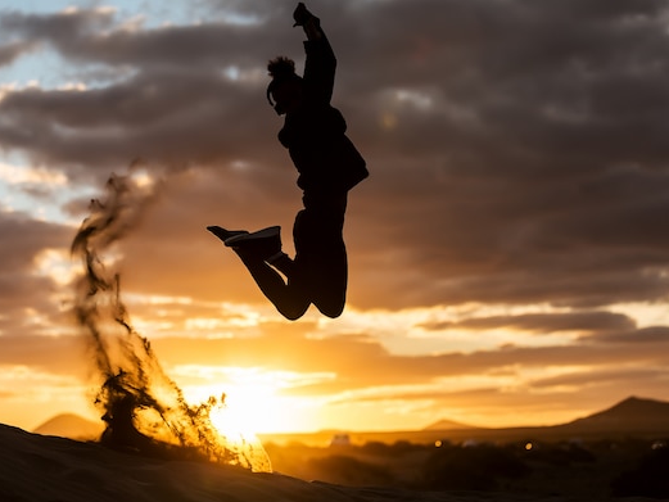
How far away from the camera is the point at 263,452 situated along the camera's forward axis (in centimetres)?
1059

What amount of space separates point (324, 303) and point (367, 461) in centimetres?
3191

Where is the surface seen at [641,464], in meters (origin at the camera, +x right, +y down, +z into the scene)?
(7.74, 5.37, 24.32)

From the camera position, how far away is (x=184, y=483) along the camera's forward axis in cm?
814

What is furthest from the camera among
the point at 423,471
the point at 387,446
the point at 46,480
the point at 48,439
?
the point at 387,446

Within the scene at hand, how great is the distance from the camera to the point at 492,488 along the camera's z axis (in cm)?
2711

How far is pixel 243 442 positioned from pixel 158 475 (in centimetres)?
224

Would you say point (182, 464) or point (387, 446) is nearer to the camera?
point (182, 464)

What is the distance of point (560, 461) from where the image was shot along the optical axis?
1256 inches

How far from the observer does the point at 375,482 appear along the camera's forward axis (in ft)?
100

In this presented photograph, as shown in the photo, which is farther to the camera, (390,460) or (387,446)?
(387,446)

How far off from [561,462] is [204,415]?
23827 millimetres

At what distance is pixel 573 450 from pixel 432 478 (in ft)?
30.0

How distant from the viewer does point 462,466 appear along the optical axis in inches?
1142

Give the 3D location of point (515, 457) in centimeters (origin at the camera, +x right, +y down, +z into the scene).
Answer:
(603, 689, 3214)

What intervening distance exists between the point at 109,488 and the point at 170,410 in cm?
248

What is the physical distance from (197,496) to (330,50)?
3759 mm

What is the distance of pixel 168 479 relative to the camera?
8145 mm

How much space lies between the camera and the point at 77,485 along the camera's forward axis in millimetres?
7331

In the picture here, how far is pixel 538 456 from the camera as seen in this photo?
33.7m

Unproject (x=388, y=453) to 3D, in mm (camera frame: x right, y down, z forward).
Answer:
(2558, 9626, 45754)

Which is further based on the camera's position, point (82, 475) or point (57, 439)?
point (57, 439)

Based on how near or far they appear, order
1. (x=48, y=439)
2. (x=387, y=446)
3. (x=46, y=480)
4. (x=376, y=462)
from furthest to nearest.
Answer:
(x=387, y=446) > (x=376, y=462) > (x=48, y=439) > (x=46, y=480)
